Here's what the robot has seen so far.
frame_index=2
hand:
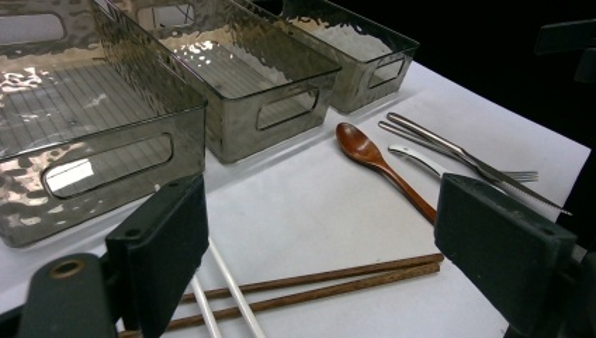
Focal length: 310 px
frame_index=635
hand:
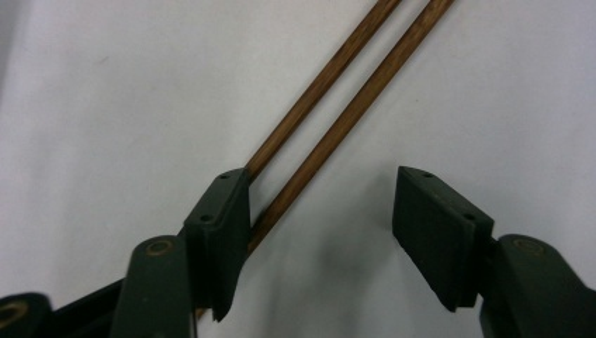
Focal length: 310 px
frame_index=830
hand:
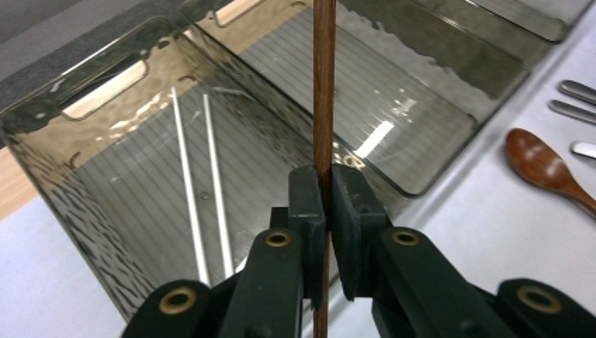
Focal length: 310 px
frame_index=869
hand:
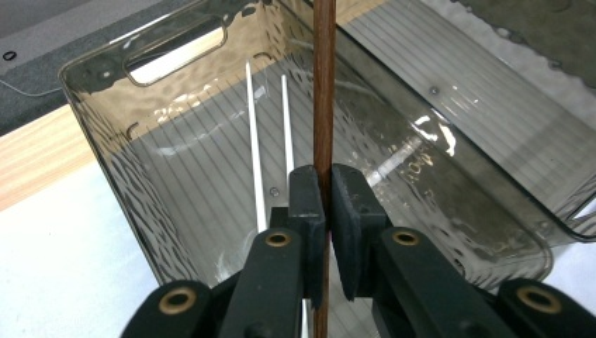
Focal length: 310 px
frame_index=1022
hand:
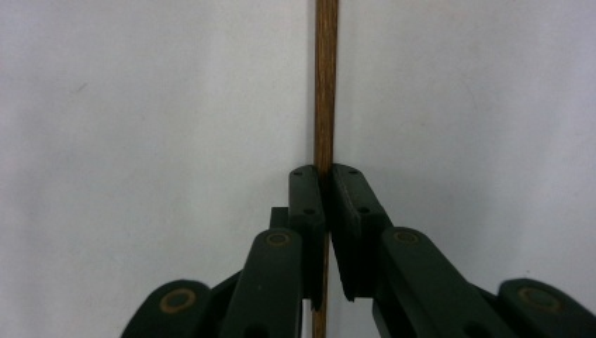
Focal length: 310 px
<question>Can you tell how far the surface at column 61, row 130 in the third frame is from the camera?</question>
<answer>0.272 m.</answer>
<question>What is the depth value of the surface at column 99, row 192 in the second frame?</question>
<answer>0.112 m.</answer>
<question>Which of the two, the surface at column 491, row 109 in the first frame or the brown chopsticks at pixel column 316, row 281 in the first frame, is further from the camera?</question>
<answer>The surface at column 491, row 109 in the first frame.</answer>
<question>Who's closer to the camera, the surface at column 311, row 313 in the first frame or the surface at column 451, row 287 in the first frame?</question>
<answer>The surface at column 311, row 313 in the first frame.</answer>
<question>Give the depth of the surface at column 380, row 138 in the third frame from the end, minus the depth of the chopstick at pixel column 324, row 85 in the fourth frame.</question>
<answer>0.209 m.</answer>
